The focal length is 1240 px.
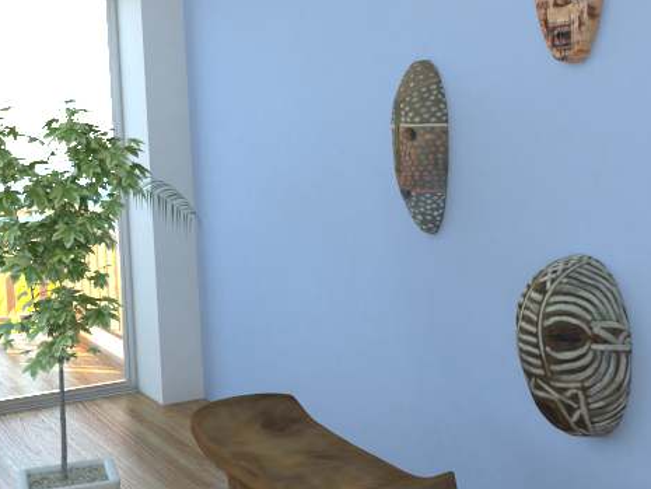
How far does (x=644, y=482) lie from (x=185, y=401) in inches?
128

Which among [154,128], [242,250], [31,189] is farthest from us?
[154,128]

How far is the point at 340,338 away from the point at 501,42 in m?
1.52

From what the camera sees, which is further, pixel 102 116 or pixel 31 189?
pixel 102 116

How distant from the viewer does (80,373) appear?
617 cm

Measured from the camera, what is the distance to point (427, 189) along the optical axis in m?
3.74

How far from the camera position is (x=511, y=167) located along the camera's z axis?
11.2ft

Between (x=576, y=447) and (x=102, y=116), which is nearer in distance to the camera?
(x=576, y=447)

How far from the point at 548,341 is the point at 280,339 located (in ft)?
7.10

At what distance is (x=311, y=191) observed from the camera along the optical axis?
4659mm

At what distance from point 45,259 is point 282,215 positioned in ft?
4.17

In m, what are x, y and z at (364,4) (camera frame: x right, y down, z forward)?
(0.13, -0.80, 4.12)

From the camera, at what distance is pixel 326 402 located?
4.71 meters

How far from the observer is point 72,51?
6017mm

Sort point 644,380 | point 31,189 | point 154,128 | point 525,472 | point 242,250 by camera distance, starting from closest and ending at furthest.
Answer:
point 644,380
point 525,472
point 31,189
point 242,250
point 154,128

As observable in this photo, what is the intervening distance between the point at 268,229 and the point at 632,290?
91.3 inches

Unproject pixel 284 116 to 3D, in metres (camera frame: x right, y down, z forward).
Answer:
(-0.16, -0.49, 4.82)

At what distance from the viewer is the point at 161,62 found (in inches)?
227

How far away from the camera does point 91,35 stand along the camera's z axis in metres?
6.05

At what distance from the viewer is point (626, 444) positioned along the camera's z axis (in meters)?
3.07

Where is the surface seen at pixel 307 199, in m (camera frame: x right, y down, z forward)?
(-0.07, -0.17, 4.70)

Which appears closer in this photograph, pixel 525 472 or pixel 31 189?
pixel 525 472

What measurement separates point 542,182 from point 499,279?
371 millimetres
